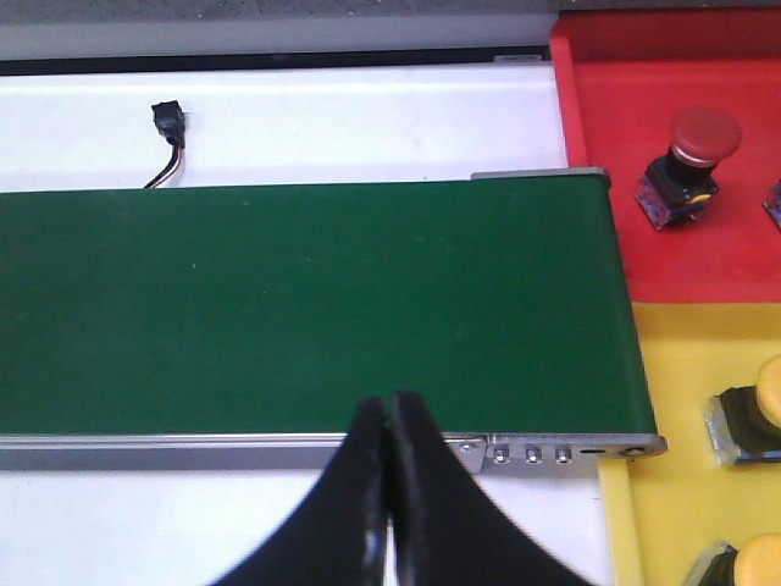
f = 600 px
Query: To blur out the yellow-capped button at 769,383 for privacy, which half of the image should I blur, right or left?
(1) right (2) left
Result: (1) right
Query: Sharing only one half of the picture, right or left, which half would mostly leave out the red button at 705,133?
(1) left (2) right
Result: (1) left
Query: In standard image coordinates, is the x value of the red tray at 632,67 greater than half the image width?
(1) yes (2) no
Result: (1) yes
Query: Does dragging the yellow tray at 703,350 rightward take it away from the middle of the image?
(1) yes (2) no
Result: (1) yes
